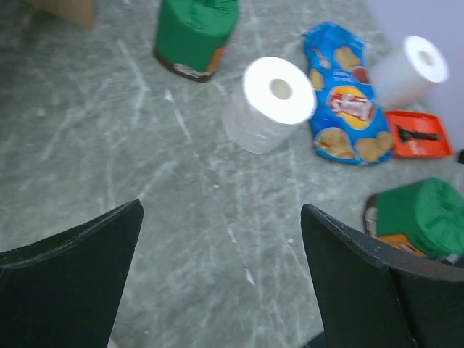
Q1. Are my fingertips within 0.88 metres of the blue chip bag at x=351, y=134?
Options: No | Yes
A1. Yes

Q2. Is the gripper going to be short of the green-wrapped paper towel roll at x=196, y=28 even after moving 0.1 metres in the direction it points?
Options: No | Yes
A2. Yes

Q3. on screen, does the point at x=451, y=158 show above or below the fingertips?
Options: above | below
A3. above

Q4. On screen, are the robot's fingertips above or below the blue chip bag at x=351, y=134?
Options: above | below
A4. below

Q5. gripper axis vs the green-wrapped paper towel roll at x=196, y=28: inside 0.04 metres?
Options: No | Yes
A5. No

